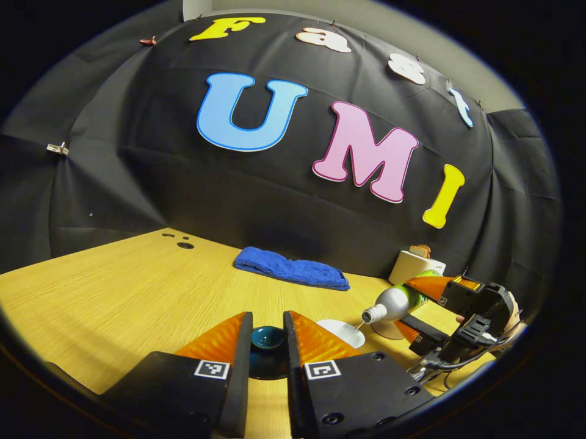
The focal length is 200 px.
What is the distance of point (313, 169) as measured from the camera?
0.601 meters

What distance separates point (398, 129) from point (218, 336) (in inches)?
33.32

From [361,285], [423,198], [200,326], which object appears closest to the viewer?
[200,326]

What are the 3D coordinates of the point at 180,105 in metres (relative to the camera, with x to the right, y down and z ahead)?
(-0.360, -0.447, 0.463)

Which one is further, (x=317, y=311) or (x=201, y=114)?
(x=201, y=114)

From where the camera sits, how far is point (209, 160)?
0.552 meters

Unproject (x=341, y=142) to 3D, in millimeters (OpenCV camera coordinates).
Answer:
(170, -290, 593)

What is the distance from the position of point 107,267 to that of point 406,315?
0.502m

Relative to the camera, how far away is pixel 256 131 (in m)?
0.541

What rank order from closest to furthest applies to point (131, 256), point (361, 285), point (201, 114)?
point (131, 256), point (201, 114), point (361, 285)

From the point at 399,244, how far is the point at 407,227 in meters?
0.082

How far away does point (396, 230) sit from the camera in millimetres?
689

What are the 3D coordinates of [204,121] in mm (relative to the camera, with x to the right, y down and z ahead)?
(-268, -357, 494)

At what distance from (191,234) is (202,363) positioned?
2.183 ft

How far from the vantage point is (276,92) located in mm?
522

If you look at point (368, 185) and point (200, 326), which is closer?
point (200, 326)

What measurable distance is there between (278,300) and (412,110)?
95.2 centimetres

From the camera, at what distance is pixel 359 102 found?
0.577 metres

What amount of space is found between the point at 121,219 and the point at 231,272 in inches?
18.79

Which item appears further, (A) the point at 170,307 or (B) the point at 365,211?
(B) the point at 365,211

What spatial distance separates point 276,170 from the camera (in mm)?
591

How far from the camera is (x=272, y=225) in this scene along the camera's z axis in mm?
638

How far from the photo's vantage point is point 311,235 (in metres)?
0.659
